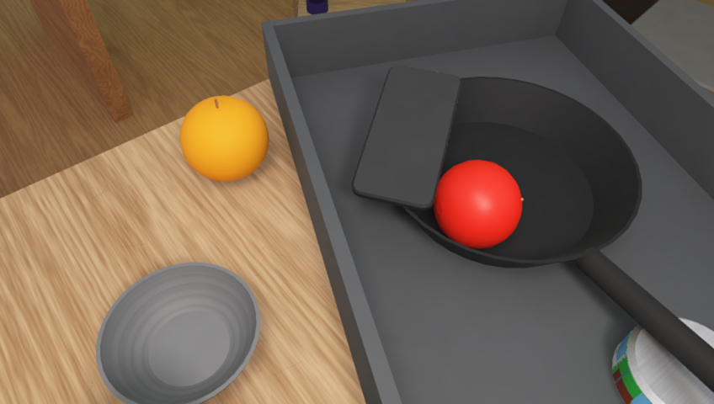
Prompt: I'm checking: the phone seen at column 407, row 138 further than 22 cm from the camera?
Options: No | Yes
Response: Yes

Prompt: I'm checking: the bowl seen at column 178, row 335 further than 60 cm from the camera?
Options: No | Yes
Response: No

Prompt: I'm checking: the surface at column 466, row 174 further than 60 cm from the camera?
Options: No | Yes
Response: No

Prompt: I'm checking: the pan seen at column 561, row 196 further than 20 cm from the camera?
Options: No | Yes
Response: Yes

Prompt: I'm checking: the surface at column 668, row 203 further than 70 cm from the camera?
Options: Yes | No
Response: No

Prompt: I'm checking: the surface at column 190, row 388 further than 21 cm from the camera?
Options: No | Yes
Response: Yes

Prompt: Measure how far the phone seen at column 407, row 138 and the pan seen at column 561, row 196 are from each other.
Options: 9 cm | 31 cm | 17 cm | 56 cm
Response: 17 cm

